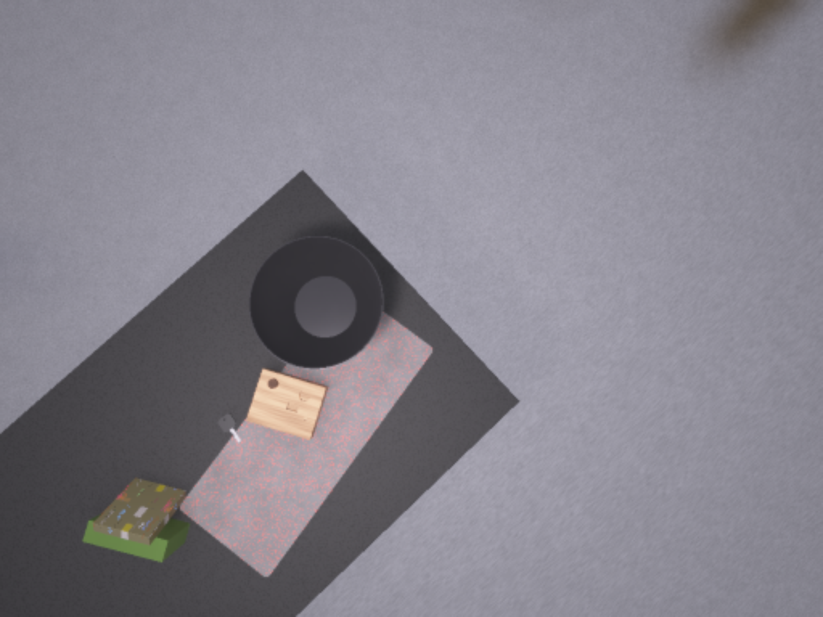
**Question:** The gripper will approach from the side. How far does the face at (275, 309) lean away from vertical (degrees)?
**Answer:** 38

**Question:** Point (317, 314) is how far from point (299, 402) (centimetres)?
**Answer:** 16.1

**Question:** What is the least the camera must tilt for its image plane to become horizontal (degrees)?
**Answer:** 5

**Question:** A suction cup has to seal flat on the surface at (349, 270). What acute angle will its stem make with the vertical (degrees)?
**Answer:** 51

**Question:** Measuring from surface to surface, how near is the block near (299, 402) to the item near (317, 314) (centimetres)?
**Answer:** 5.0

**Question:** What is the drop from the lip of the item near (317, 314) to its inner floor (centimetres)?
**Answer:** 7.9

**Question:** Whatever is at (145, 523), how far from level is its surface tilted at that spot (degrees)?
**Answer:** 61

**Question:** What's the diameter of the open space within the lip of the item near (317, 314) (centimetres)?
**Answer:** 22.1

